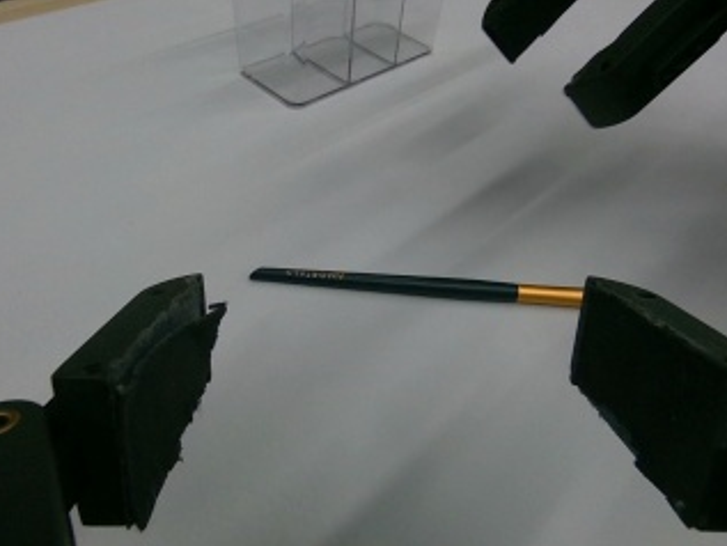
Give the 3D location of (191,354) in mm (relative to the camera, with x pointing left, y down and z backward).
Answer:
(28, 13, -80)

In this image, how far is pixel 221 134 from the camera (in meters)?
0.270

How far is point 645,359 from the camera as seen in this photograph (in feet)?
0.239

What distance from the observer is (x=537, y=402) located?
181 millimetres

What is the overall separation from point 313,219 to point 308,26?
4.31 inches

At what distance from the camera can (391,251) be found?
0.224 meters

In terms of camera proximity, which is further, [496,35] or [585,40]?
[585,40]

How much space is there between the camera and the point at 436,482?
15.9 centimetres

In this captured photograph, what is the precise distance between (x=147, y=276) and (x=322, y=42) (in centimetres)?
16.3

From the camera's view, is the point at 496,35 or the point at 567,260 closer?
the point at 496,35

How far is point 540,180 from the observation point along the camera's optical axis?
268 millimetres

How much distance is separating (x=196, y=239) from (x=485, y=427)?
14.2 centimetres

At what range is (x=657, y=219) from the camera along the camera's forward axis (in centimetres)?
25.6

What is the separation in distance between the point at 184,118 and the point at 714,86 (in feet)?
1.183

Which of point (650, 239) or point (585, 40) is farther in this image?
point (585, 40)

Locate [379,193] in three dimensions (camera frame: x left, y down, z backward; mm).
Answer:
(-8, -40, -249)

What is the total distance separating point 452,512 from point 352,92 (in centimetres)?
24.4

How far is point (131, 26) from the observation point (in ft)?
1.131

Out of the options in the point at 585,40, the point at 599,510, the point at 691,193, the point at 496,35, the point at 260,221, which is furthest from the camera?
the point at 585,40

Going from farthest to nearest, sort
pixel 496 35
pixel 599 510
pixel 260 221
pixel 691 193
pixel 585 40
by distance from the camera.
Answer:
pixel 585 40, pixel 691 193, pixel 260 221, pixel 496 35, pixel 599 510

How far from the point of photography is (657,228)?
25.2cm

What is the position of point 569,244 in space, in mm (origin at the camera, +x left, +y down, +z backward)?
(-97, -14, -238)

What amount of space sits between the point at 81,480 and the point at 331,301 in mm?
142
